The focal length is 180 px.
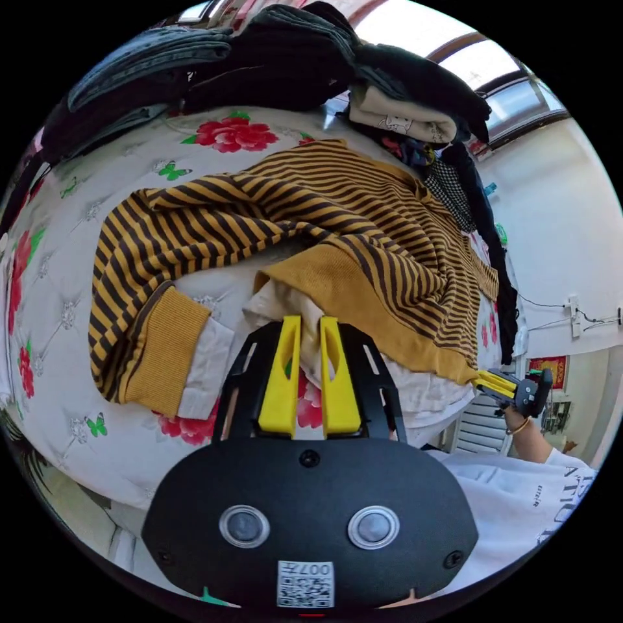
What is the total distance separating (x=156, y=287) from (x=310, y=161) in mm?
301

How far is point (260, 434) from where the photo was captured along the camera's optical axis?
60 millimetres

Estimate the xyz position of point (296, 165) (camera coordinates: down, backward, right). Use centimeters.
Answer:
(-24.2, -23.6, -2.8)

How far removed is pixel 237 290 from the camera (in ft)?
0.600

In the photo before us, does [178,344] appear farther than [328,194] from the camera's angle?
No

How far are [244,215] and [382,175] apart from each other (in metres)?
0.341

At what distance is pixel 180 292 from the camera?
0.483 feet

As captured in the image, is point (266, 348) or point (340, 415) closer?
point (340, 415)

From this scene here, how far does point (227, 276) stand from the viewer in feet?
0.592

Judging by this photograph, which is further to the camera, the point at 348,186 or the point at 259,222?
the point at 348,186

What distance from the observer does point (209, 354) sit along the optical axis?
0.162 meters

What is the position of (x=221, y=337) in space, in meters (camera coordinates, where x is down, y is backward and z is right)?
(0.022, -0.170, -0.094)

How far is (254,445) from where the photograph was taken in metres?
0.048

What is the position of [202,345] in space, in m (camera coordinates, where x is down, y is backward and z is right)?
(0.030, -0.161, -0.111)

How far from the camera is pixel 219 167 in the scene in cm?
18.9

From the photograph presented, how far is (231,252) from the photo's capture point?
17.8 centimetres

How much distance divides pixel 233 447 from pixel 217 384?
0.136 m

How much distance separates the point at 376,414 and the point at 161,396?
17.8cm

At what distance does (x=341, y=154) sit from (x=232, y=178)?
25.6 centimetres

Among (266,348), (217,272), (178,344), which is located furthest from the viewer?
(217,272)

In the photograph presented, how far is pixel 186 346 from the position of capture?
14.4cm

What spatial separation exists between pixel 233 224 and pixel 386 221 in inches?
9.69

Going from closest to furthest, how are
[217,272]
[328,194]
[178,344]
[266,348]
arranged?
[266,348]
[178,344]
[217,272]
[328,194]
